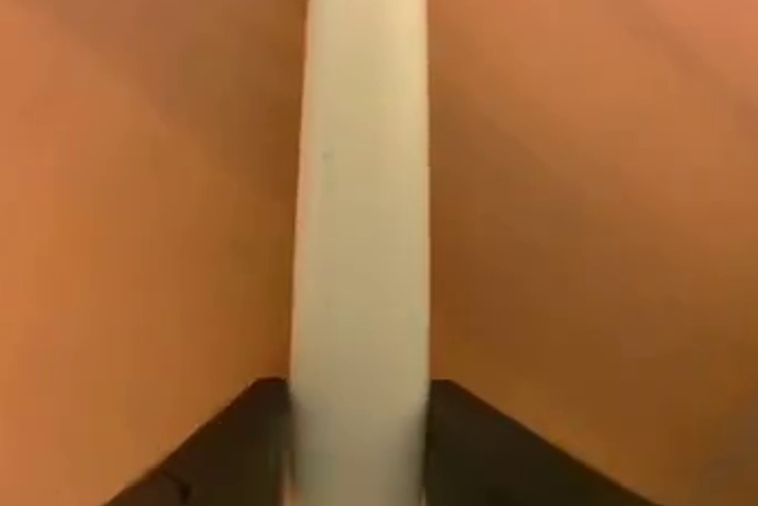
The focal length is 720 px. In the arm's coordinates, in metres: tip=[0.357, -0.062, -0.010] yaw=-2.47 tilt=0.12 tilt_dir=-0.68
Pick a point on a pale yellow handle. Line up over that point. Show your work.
Pale yellow handle: pixel (362, 216)
Where the gripper would land: (364, 407)
Offset right in the picture ≈ -0.001 m
Offset up in the picture ≈ 0.030 m
Picture right, in the arm's axes = (cos(yaw), sin(yaw)) = (cos(-2.47), sin(-2.47)) = (-0.783, -0.622)
Picture up, in the arm's axes = (-sin(yaw), cos(yaw)) = (0.622, -0.783)
Move = offset right * picture right + offset up * picture up = -0.001 * (-0.783, -0.622) + 0.030 * (0.622, -0.783) = (0.019, -0.023) m
Goal = tip + move = (0.357, -0.062) + (0.019, -0.023) = (0.376, -0.085) m
Distance to move = sqrt(0.019^2 + (-0.023)^2) = 0.030 m
Lined up before moving (within 0.02 m)? 0.030 >= 0.02, so no
